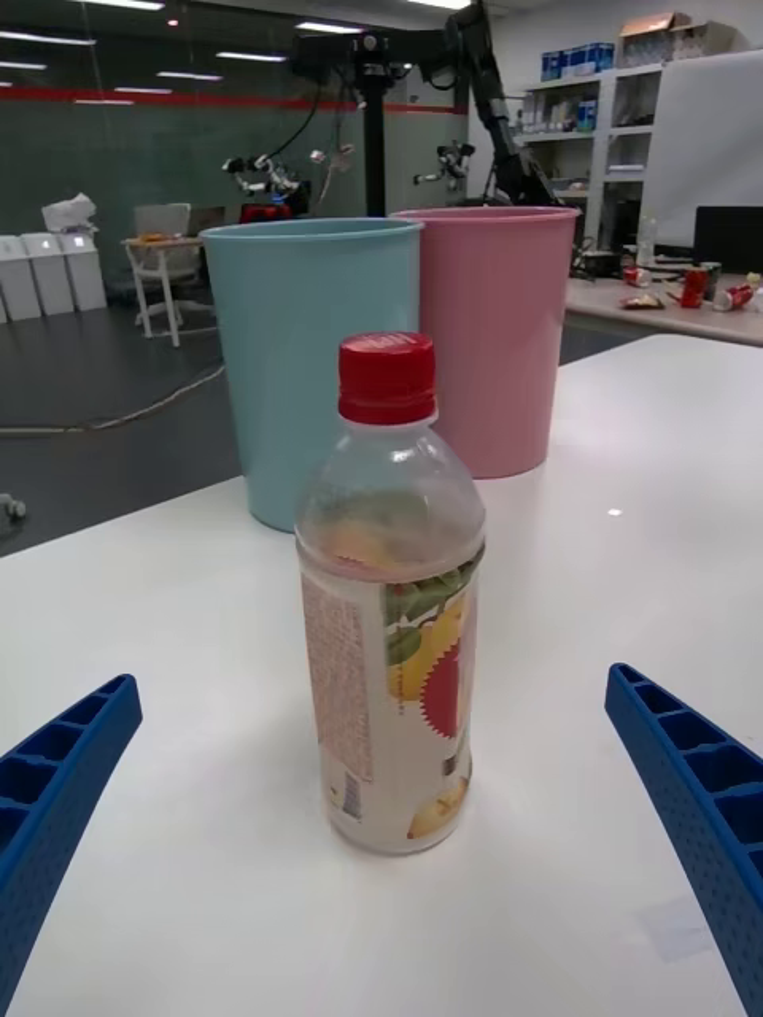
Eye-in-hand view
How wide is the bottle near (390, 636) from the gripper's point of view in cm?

6.2 centimeters

